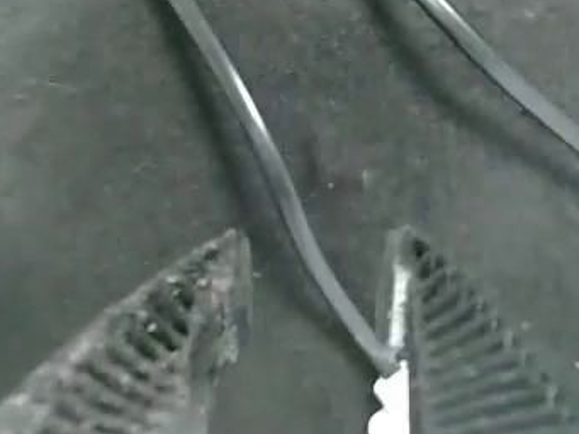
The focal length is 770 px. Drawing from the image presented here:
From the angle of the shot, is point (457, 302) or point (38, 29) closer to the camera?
point (457, 302)

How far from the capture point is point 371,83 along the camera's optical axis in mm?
183

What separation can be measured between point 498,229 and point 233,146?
0.07 m

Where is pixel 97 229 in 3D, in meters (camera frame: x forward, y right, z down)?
(0.183, -0.045, 0.003)

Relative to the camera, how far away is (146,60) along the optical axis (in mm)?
179

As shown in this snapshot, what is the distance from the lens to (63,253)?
183 mm

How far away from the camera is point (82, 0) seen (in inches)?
6.94

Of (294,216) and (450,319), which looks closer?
(450,319)

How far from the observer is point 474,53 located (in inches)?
7.22

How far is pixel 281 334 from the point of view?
18.8cm

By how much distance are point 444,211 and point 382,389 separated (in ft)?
0.15

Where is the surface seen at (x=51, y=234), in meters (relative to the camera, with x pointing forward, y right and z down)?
(0.182, -0.055, 0.004)

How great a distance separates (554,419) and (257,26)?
0.12 metres

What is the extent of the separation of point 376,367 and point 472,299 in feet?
0.27

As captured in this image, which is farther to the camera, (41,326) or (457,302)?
(41,326)

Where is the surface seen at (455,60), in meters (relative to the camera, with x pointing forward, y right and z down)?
(0.183, 0.040, -0.038)

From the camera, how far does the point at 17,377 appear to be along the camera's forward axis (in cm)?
18.5

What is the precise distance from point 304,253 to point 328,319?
1.7 cm

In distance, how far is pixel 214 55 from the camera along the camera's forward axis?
7.06 inches

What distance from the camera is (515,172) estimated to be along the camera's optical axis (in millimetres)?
188

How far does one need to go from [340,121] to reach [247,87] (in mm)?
24
